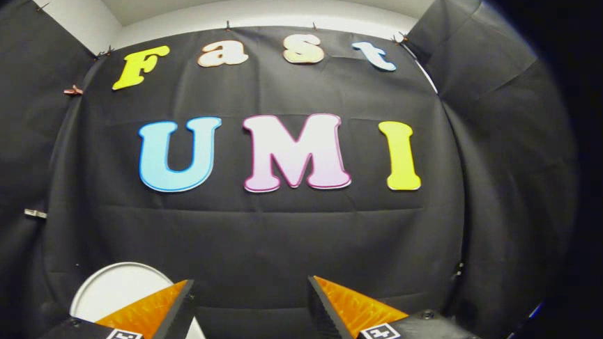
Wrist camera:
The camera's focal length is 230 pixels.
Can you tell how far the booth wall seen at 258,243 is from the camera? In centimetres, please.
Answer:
66.9
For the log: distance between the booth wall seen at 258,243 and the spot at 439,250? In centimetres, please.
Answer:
71.7
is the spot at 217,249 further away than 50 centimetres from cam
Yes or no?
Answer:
Yes.
